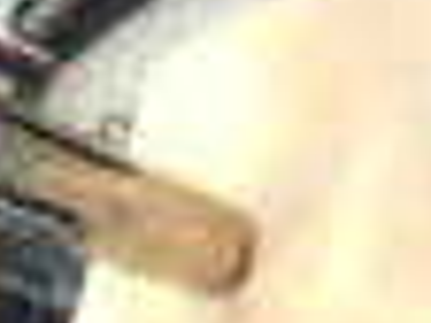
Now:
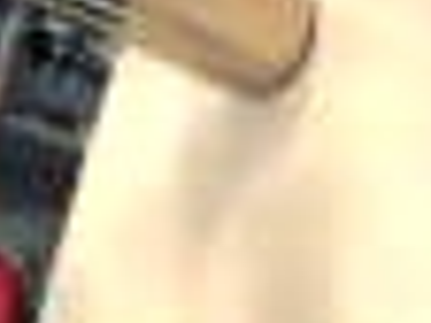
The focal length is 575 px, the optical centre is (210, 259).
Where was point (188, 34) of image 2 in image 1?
[148, 252]
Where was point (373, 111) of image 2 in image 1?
[296, 312]
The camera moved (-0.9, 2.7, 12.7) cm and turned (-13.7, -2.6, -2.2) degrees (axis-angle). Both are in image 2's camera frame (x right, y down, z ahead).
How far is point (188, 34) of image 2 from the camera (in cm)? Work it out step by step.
Match in image 1: (148, 252)
Lens distortion: too large to triangulate
Estimated depth ≈ 38.1 cm
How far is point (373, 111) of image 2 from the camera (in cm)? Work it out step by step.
Match in image 1: (296, 312)
Lens distortion: too large to triangulate
Estimated depth ≈ 35.8 cm
